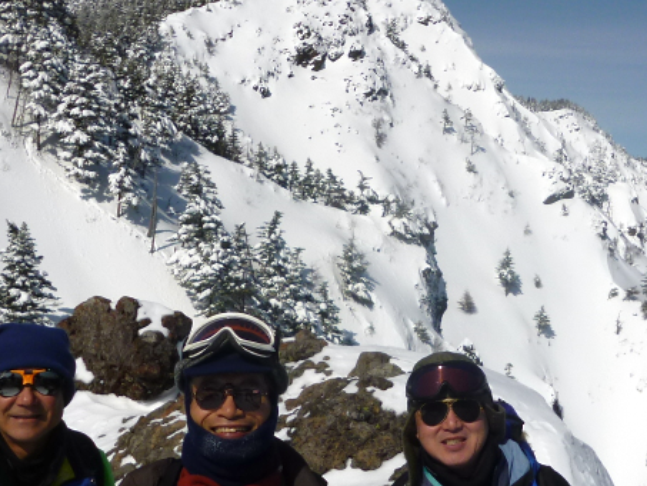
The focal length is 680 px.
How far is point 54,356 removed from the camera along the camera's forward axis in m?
3.71

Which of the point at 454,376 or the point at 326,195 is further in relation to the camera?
the point at 326,195

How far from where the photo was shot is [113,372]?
1734 centimetres

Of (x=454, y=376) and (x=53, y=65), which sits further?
(x=53, y=65)

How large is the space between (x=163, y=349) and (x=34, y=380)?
1430 centimetres

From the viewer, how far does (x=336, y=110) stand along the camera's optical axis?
7582 centimetres

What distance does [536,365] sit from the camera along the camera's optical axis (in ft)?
190

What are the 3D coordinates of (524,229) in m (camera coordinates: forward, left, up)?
(71.66, -21.85, 1.36)

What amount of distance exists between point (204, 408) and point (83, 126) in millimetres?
42580

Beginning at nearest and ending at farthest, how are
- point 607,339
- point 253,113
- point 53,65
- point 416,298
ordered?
point 53,65 → point 416,298 → point 607,339 → point 253,113

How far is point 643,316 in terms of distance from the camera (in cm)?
6093

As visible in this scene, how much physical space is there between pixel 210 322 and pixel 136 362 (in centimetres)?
1452

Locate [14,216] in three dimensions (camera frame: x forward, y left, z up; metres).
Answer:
(40.12, 17.01, 1.36)

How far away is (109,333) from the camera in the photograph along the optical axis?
58.4 ft

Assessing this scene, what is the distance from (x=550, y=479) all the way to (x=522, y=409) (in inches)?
339

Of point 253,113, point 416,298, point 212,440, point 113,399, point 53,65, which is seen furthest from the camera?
point 253,113

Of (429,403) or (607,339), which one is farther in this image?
(607,339)

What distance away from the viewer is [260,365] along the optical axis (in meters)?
3.42

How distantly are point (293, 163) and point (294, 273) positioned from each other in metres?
30.3

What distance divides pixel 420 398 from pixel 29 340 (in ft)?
6.91

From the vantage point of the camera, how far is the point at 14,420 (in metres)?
3.54

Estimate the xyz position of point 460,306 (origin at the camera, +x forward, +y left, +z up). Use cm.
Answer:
(6013, -1250, -580)

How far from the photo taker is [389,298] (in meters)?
48.2
